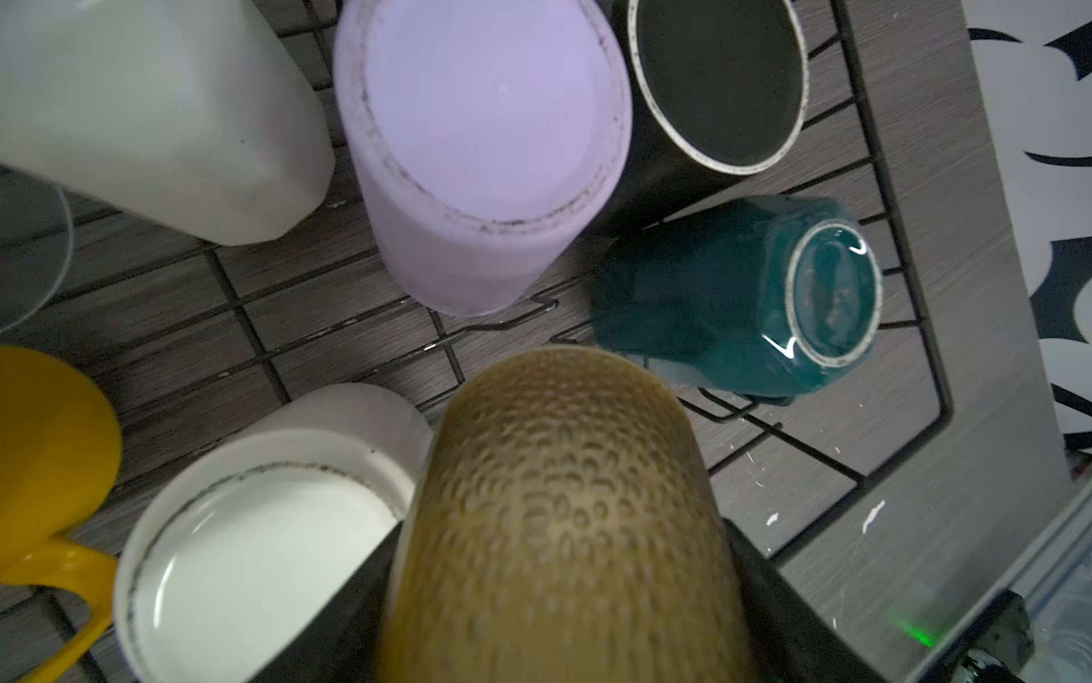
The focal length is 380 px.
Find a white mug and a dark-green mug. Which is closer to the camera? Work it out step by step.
White mug: at (248, 542), depth ≈ 9.9 cm
Dark-green mug: at (737, 297), depth ≈ 12.6 cm
Compare the depths: 9.9 < 12.6
Closer to the camera: white mug
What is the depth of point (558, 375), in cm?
7.6
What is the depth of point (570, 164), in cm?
7.7
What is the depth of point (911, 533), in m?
0.353
